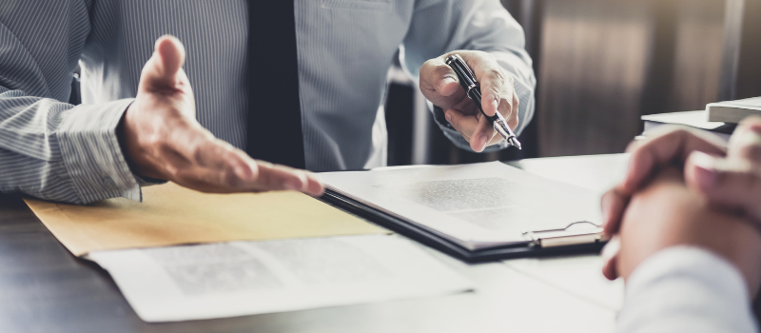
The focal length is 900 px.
Please determine how far apart the yellow envelope at column 193, row 220 and the spot at pixel column 351, row 115 are. Report lengths in inches.
22.7in
Distance between the clipboard at column 488, row 254 and the black pen at column 477, row 97 please
Report lengths in inches.
13.0in
Can you tell how far the white document at column 273, row 275 is from the camera, in inches?
25.8in
What's the camera depth reading for the spot at pixel column 398, row 3, in inches?
53.7in
